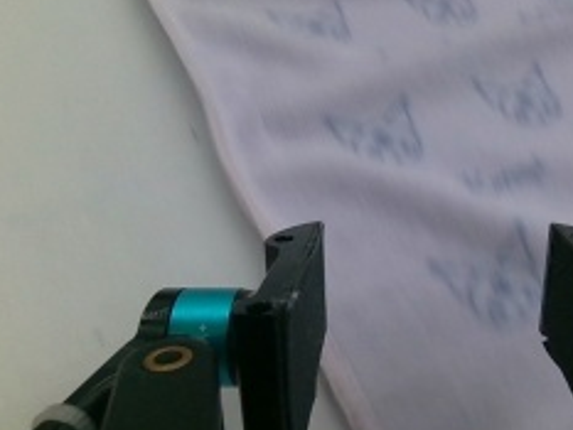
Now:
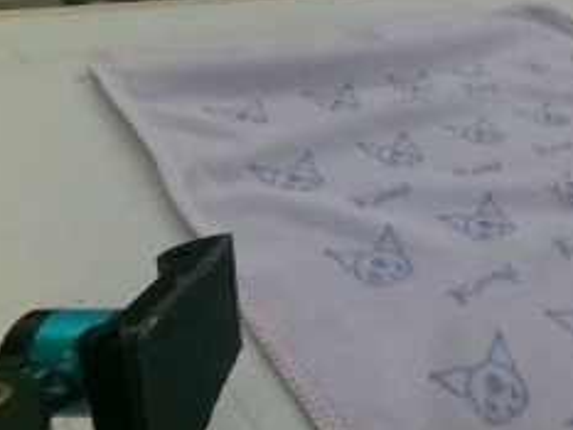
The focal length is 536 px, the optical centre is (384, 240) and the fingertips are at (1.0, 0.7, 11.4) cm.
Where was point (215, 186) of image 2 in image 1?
[278, 148]
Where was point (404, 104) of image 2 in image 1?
[541, 17]
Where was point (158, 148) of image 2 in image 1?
[205, 81]
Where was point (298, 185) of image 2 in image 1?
[389, 151]
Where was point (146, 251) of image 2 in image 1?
[186, 251]
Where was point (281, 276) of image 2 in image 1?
[370, 309]
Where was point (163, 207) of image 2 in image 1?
[210, 179]
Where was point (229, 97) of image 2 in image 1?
out of view
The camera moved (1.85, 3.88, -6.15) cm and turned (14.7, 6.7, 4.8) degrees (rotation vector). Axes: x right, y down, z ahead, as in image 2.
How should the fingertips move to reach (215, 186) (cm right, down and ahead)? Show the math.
Same point in image 1: (278, 148)
Lens distortion: small
With the camera's turn undone = (278, 148) rotated by (-14.7, -6.7, -4.8) degrees = (210, 298)
Shift in y = 298 - 186 = 112 px
Pixels from centre = 298 - 240 = 58 px
Depth = (focal length * move down - pixels from centre * move ahead) / shift = (536 * 3.88 - 58 * (-6.15)) / 112 = (2079.68 - (-356.7)) / 112 = 2436.38 / 112 = 21.8 cm
Right of the camera = (x - centre x) * depth / focal length = (215 - 384) * 21.8 / 536 = -6.9 cm
Down from the camera = (y - centre y) * depth / focal length = (186 - 240) * 21.8 / 536 = -2.2 cm
From the fingertips = (right, down, depth) - fingertips = (-6.9, -2.2, 21.8) - (1.0, 0.7, 11.4) = (-7.9, -2.9, 10.4) cm
If I closed now, would that point be between the fingertips? no
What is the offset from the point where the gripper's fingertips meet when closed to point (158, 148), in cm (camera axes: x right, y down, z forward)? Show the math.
Same point in image 1: (205, 81)
Lens distortion: small
With the camera's turn undone = (205, 81) rotated by (-14.7, -6.7, -4.8) degrees = (133, 237)
Shift in y = 237 - 148 = 89 px
Pixels from centre = 237 - 240 = -3 px
Depth = (focal length * move down - pixels from centre * move ahead) / shift = (536 * 3.88 - (-3) * (-6.15)) / 89 = (2079.68 - 18.45) / 89 = 2061.23 / 89 = 23.2 cm
Right of the camera = (x - centre x) * depth / focal length = (158 - 384) * 23.2 / 536 = -9.8 cm
Down from the camera = (y - centre y) * depth / focal length = (148 - 240) * 23.2 / 536 = -4.0 cm
From the fingertips = (right, down, depth) - fingertips = (-9.8, -4.0, 23.2) - (1.0, 0.7, 11.4) = (-10.8, -4.7, 11.8) cm
If I closed now, would that point be between the fingertips? no
